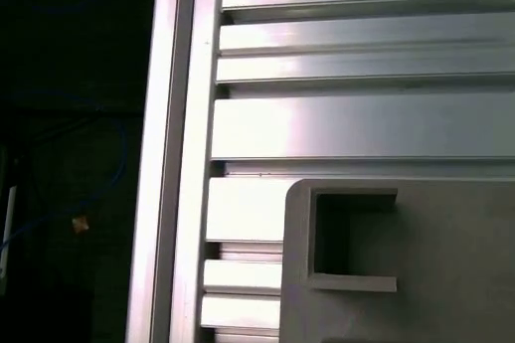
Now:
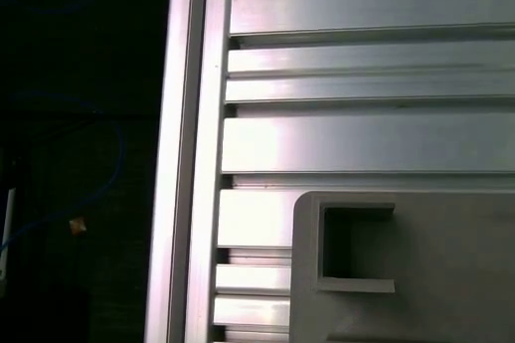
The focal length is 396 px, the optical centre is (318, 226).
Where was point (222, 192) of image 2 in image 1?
[211, 180]
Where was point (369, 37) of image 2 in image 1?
[374, 10]
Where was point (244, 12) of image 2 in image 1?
out of view
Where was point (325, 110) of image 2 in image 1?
[325, 91]
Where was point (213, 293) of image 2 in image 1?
[201, 292]
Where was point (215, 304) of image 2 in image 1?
[203, 304]
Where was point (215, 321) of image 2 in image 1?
[203, 323]
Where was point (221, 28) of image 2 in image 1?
[212, 1]
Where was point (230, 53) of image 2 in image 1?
[222, 28]
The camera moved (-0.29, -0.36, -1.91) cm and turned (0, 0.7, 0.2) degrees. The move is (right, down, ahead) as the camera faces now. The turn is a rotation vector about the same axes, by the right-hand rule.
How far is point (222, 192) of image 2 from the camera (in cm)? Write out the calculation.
In image 1: (211, 180)
Lens distortion: small
Without the rotation = (211, 180) rotated by (0, -0.7, -0.2) degrees = (206, 180)
Parallax in x = 206 − 222 = -16 px
Pixels from centre = 206 − 318 = -112 px
Depth = (focal length × move right − pixels from centre × move ahead) ÷ parallax = (396 × (-0.29) − (-112) × (-1.91)) ÷ (-16) = (-114.84 − 213.92) ÷ (-16) = -328.76 ÷ (-16) = 20.5 cm
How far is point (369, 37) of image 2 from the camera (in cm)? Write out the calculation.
In image 1: (374, 10)
Lens distortion: small
Without the rotation = (374, 10) rotated by (0, -0.7, -0.2) degrees = (368, 10)
Parallax in y = 10 − 37 = -27 px
Pixels from centre = 10 − 226 = -216 px
Depth = (focal length × move down − pixels from centre × move ahead) ÷ parallax = (396 × (-0.36) − (-216) × (-1.91)) ÷ (-27) = (-142.56 − 412.56) ÷ (-27) = -555.12 ÷ (-27) = 20.6 cm
